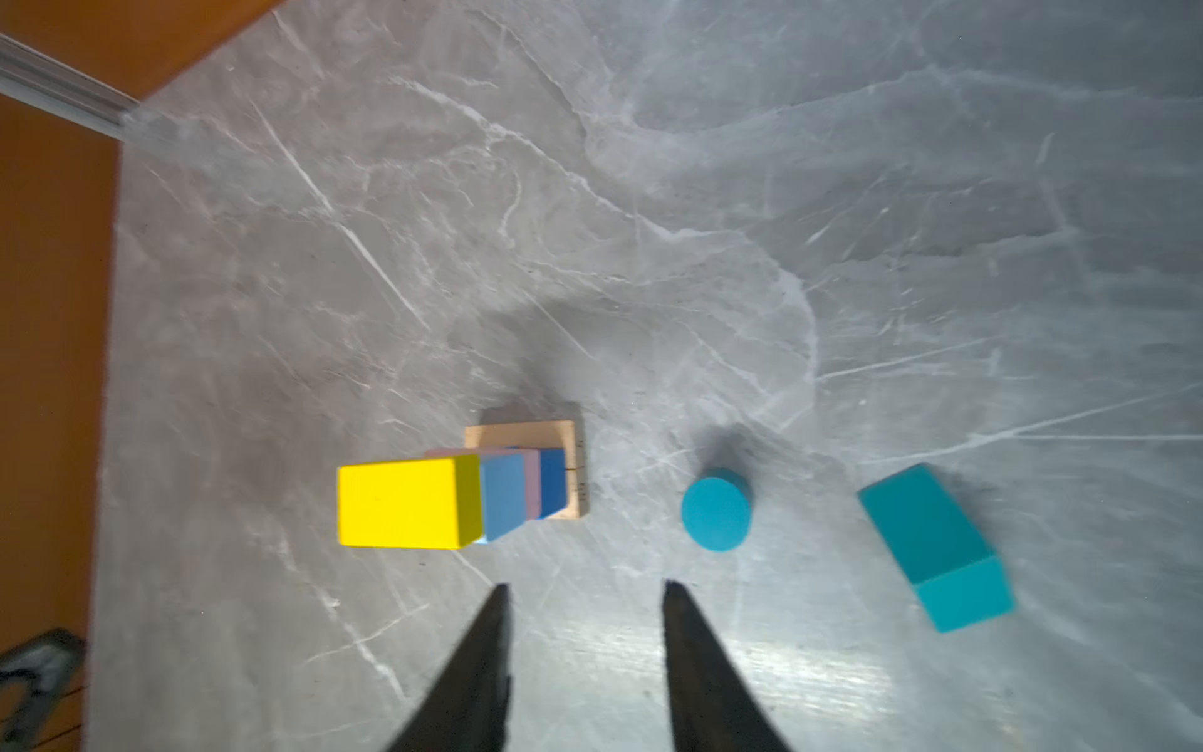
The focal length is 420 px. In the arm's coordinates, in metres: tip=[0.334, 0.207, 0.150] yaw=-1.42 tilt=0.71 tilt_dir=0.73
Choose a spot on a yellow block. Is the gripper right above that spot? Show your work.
Yellow block: pixel (406, 502)
Where the gripper would land: (684, 508)
Offset right in the image: about -0.087 m
Offset up in the image: about 0.009 m
Image right, in the arm's axes = (cos(yaw), sin(yaw)) = (cos(-1.42), sin(-1.42)) = (0.150, -0.989)
Image up, in the arm's axes = (-sin(yaw), cos(yaw)) = (0.989, 0.150)
Move = offset right * image right + offset up * image up = -0.087 * (0.150, -0.989) + 0.009 * (0.989, 0.150) = (-0.004, 0.087) m
Target = tip + move = (0.334, 0.207) + (-0.004, 0.087) = (0.330, 0.294) m
Distance to move = sqrt((-0.004)^2 + 0.087^2) = 0.087 m
Lined up (within 0.02 m)? 0.087 >= 0.02, so no
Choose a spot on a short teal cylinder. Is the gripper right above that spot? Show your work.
Short teal cylinder: pixel (717, 514)
Where the gripper would land: (684, 508)
Offset right in the image: about 0.014 m
Offset up in the image: about -0.002 m
Image right, in the arm's axes = (cos(yaw), sin(yaw)) = (cos(-1.42), sin(-1.42)) = (0.150, -0.989)
Image up, in the arm's axes = (-sin(yaw), cos(yaw)) = (0.989, 0.150)
Move = offset right * image right + offset up * image up = 0.014 * (0.150, -0.989) + (-0.002) * (0.989, 0.150) = (0.000, -0.014) m
Target = tip + move = (0.334, 0.207) + (0.000, -0.014) = (0.334, 0.193) m
Distance to move = sqrt(0.000^2 + (-0.014)^2) = 0.014 m
Lined up (within 0.02 m)? 0.014 < 0.02, so yes
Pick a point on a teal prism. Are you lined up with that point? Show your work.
Teal prism: pixel (931, 539)
Where the gripper would land: (684, 508)
Offset right in the image: about 0.092 m
Offset up in the image: about -0.007 m
Image right, in the arm's axes = (cos(yaw), sin(yaw)) = (cos(-1.42), sin(-1.42)) = (0.150, -0.989)
Image up, in the arm's axes = (-sin(yaw), cos(yaw)) = (0.989, 0.150)
Move = offset right * image right + offset up * image up = 0.092 * (0.150, -0.989) + (-0.007) * (0.989, 0.150) = (0.007, -0.092) m
Target = tip + move = (0.334, 0.207) + (0.007, -0.092) = (0.341, 0.115) m
Distance to move = sqrt(0.007^2 + (-0.092)^2) = 0.092 m
Lined up (within 0.02 m)? 0.092 >= 0.02, so no
